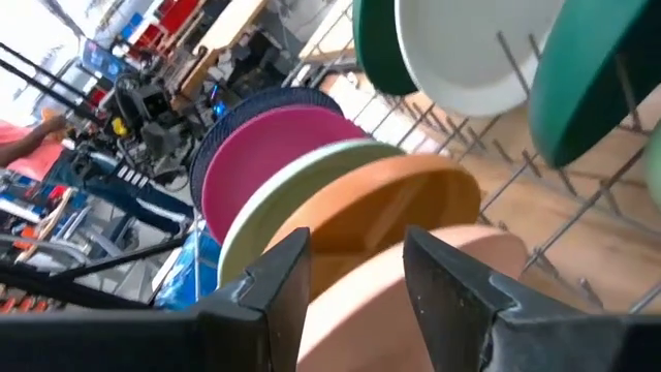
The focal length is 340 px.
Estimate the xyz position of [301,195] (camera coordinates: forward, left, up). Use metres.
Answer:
(0.225, 0.019, -0.008)

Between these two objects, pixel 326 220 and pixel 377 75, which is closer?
pixel 326 220

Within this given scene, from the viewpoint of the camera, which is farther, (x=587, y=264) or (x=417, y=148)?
(x=417, y=148)

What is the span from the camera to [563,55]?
0.557 ft

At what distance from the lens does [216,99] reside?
9.068 ft

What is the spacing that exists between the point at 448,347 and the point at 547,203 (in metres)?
0.31

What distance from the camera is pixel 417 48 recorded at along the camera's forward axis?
273 millimetres

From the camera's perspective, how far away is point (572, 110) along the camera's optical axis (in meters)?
0.18

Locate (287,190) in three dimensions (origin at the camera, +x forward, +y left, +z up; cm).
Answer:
(22.0, 2.7, -0.4)

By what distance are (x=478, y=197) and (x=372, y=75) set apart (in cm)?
18.4

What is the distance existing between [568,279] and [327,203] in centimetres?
23.4

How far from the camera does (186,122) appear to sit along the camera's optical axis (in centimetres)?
63.5

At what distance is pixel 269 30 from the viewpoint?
7.515ft

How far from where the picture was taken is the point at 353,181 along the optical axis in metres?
0.18

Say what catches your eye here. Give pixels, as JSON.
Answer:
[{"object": "peach plate", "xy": [378, 314]}]

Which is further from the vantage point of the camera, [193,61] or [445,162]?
[193,61]

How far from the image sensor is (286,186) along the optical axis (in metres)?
0.22
